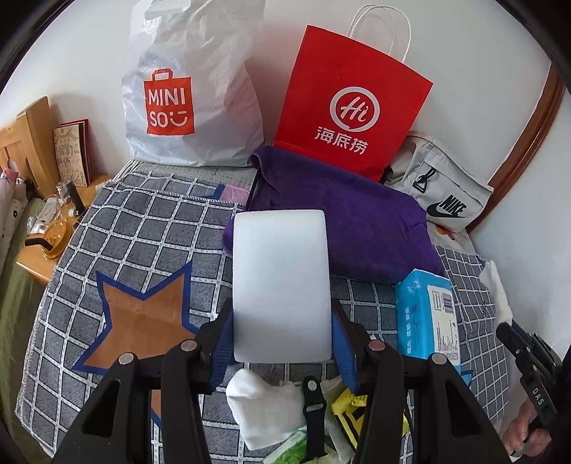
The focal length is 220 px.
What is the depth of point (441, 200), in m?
0.389
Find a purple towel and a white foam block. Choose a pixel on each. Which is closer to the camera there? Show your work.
Purple towel: at (377, 236), depth ~ 35.0 cm
White foam block: at (280, 261), depth ~ 10.6 cm
Depths: 10.6 < 35.0
Closer: white foam block
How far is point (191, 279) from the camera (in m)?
0.237
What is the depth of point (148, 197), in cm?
27.9
